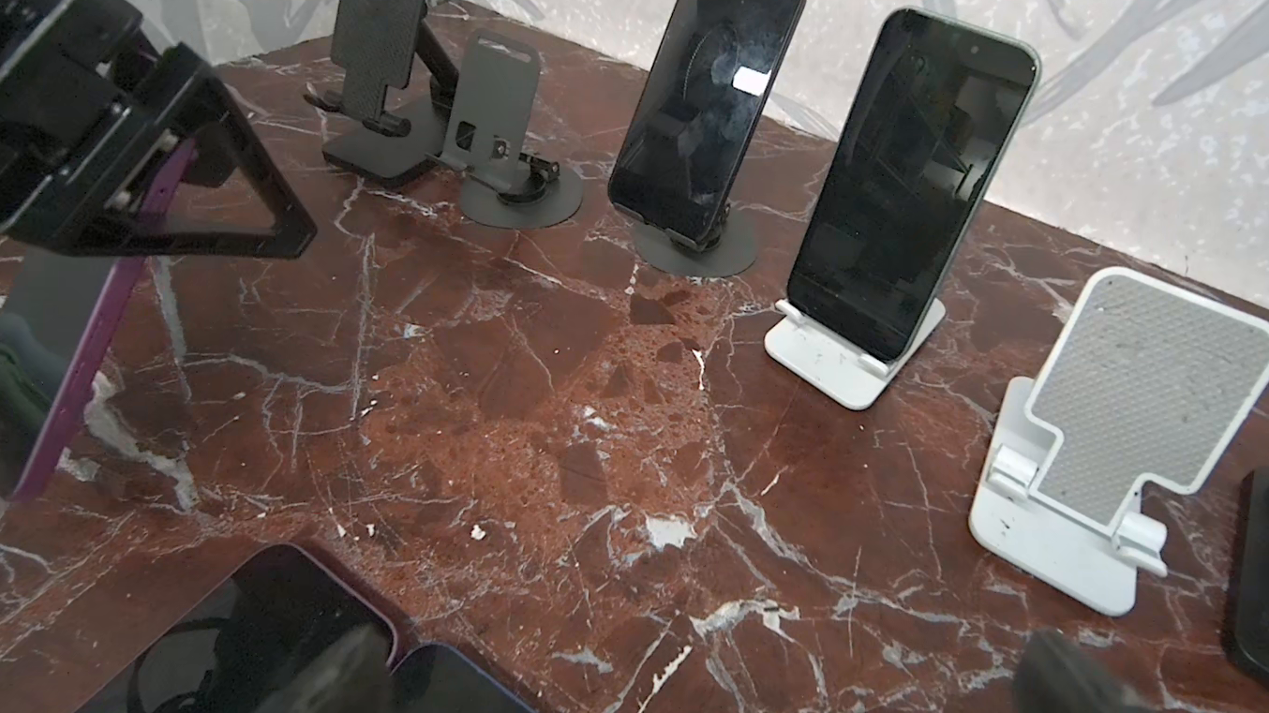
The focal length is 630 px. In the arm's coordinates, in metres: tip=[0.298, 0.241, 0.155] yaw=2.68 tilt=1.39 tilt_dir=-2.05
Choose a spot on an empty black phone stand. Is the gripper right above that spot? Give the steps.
Empty black phone stand: at (379, 52)
Spot straight below the gripper: below the image
Offset right in the image ≈ -0.208 m
Offset up in the image ≈ 0.373 m
Image right, in the arm's axes = (cos(yaw), sin(yaw)) = (cos(2.68), sin(2.68)) = (-0.895, 0.445)
Image up, in the arm's axes = (-sin(yaw), cos(yaw)) = (-0.445, -0.895)
Move = offset right × image right + offset up × image up = -0.208 × (-0.895, 0.445) + 0.373 × (-0.445, -0.895) = (0.020, -0.426) m
Goal = tip + move = (0.298, 0.241) + (0.020, -0.426) = (0.318, -0.185) m
Length of the move = √(0.020² + (-0.426)²) = 0.426 m
Lined up (within 0.02 m)? 0.426 ≥ 0.02, so no
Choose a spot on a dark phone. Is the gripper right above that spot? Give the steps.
Dark phone: at (46, 364)
Spot straight below the gripper: below the image
Offset right in the image ≈ -0.218 m
Offset up in the image ≈ 0.111 m
Image right, in the arm's axes = (cos(yaw), sin(yaw)) = (cos(2.68), sin(2.68)) = (-0.895, 0.445)
Image up, in the arm's axes = (-sin(yaw), cos(yaw)) = (-0.445, -0.895)
Move = offset right × image right + offset up × image up = -0.218 × (-0.895, 0.445) + 0.111 × (-0.445, -0.895) = (0.146, -0.196) m
Goal = tip + move = (0.298, 0.241) + (0.146, -0.196) = (0.444, 0.045) m
Length of the move = √(0.146² + (-0.196)²) = 0.244 m
Lined up (within 0.02 m)? 0.244 ≥ 0.02, so no
